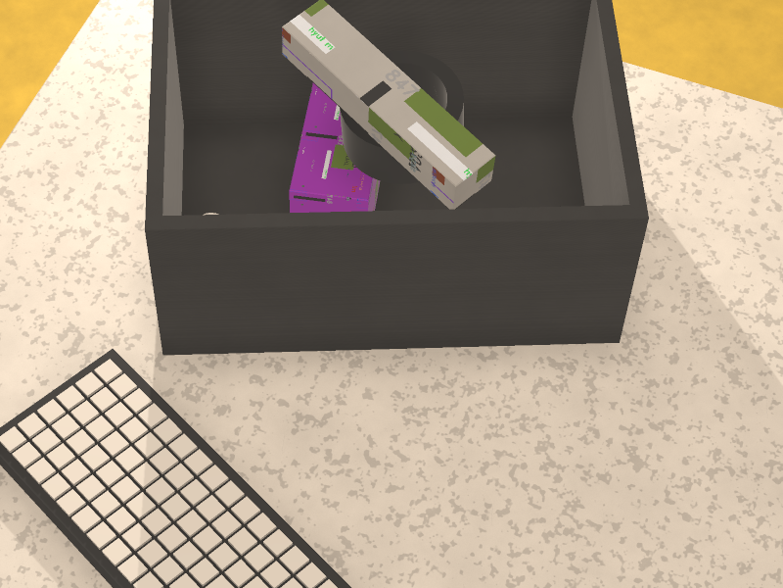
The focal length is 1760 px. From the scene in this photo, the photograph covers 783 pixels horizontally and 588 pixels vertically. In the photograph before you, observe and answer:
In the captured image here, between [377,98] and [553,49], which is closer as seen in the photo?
[377,98]

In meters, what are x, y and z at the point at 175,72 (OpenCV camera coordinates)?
(-0.184, -0.190, 1.505)

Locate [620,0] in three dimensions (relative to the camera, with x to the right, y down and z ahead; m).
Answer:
(0.376, -0.482, 2.897)

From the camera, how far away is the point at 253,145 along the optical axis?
1.582 m

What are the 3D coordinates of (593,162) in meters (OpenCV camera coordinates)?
(0.172, -0.112, 1.501)

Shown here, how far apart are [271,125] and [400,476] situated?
0.378 m

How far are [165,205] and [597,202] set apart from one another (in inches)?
14.61

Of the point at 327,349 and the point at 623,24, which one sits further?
the point at 623,24

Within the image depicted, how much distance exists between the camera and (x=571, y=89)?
158.1cm

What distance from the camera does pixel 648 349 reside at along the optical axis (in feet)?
4.821

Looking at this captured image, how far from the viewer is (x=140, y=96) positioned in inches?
63.64

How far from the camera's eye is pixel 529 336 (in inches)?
57.41

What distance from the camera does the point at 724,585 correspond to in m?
1.346

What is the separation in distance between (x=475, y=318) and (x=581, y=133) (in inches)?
9.00

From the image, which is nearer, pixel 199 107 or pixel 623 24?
pixel 199 107

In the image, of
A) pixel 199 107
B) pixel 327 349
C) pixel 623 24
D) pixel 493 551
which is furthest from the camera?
pixel 623 24

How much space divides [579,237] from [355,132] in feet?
0.698

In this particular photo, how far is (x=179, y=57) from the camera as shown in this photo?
152.2cm

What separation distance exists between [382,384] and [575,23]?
1.165ft

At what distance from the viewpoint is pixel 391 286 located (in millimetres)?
1390

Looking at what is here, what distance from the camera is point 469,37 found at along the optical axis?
1520 mm

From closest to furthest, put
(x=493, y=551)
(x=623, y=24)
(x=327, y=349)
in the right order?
1. (x=493, y=551)
2. (x=327, y=349)
3. (x=623, y=24)

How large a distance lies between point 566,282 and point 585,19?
0.253m
